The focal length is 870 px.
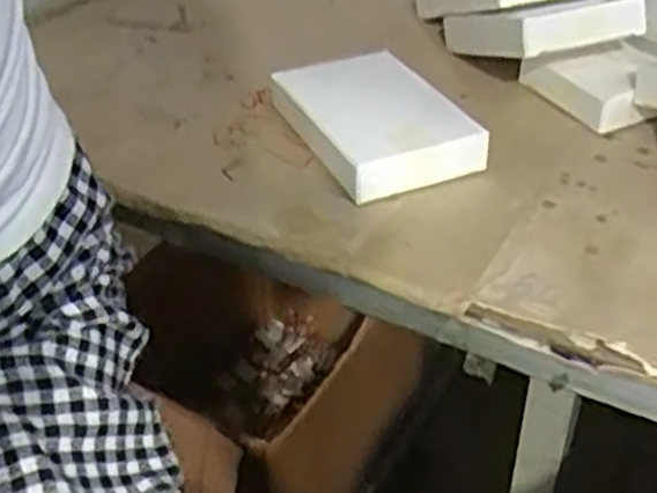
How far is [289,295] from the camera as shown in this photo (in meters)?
1.24

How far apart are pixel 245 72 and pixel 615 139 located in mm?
215

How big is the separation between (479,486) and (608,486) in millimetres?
177

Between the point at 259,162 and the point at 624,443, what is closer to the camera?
the point at 259,162

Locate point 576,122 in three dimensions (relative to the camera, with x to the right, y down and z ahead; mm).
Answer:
(136, -68, 467)

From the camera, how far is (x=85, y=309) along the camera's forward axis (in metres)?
0.34

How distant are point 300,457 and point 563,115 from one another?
2.768ft

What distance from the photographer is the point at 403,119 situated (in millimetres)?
436

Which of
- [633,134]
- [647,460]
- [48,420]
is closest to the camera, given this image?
[48,420]

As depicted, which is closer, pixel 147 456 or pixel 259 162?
pixel 147 456

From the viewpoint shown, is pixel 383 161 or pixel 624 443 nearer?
pixel 383 161

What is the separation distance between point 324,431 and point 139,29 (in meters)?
0.78

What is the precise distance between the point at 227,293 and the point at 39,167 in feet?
3.22

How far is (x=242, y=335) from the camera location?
1.28 m

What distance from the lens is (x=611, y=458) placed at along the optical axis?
1.05 meters

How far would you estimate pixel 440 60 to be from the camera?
54.7 cm

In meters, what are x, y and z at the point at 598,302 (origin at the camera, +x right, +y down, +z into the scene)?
(0.109, 0.023, 0.345)

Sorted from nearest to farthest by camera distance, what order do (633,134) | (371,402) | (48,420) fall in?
(48,420) → (633,134) → (371,402)

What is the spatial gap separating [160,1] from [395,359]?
2.357 feet

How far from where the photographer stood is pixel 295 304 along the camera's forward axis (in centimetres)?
123.0

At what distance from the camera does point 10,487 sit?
29.9 cm

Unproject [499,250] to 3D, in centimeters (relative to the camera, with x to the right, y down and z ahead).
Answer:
(7.4, 0.2, 37.2)

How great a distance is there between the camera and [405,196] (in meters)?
0.41
